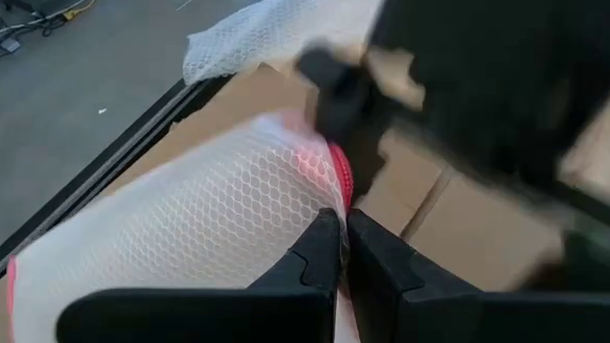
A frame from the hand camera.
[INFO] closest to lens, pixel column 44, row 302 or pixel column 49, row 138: Pixel column 44, row 302
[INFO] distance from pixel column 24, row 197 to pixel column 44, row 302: 1.9 meters
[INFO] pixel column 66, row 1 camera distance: 2.8 meters
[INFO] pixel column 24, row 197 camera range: 1.6 meters
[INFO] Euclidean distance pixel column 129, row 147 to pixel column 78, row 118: 1.9 meters
